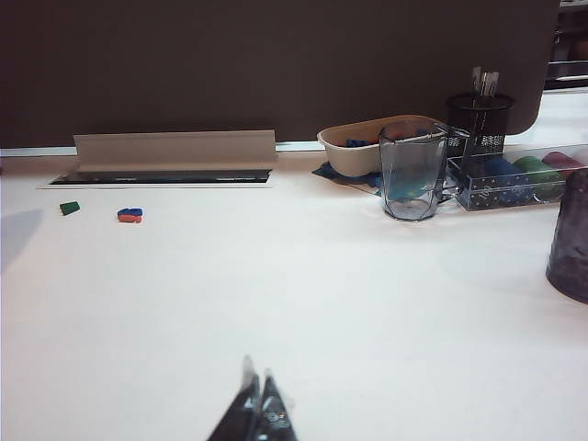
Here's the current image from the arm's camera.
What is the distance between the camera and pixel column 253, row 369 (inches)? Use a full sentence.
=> Measured from the camera, pixel column 253, row 369 is 12.8in away.
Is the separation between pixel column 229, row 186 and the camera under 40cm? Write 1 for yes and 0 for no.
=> 0
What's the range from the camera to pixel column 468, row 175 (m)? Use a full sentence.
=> From the viewpoint of this photo, pixel column 468, row 175 is 0.511m away.
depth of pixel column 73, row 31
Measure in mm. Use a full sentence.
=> The range from the camera to pixel column 73, row 31 is 684mm.
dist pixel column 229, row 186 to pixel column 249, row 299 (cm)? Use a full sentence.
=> The 3D distance between pixel column 229, row 186 and pixel column 249, row 299 comes to 27.6cm.
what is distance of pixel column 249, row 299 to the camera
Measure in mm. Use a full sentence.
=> Pixel column 249, row 299 is at a depth of 399mm.
